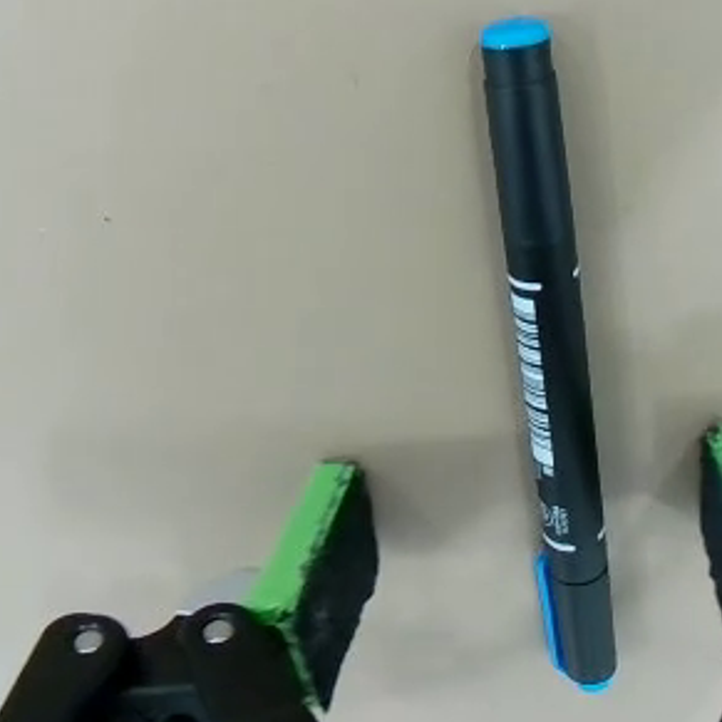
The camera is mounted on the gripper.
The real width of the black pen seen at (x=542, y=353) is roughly 0.01 m.
